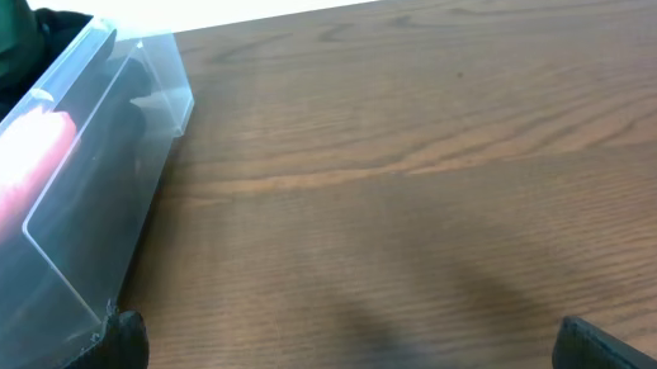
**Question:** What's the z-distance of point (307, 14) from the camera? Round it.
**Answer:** I'd estimate 57 cm.

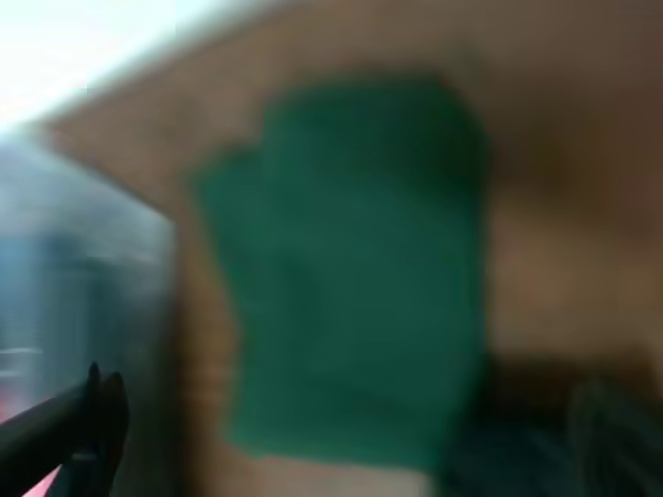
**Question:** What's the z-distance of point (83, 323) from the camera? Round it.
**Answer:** I'd estimate 29 cm.

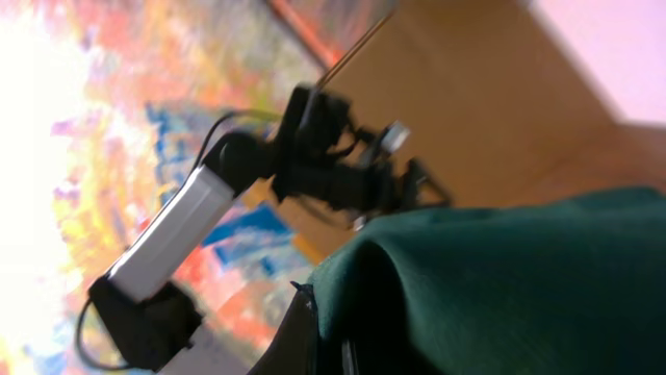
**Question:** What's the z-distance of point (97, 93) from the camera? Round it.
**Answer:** I'd estimate 109 cm.

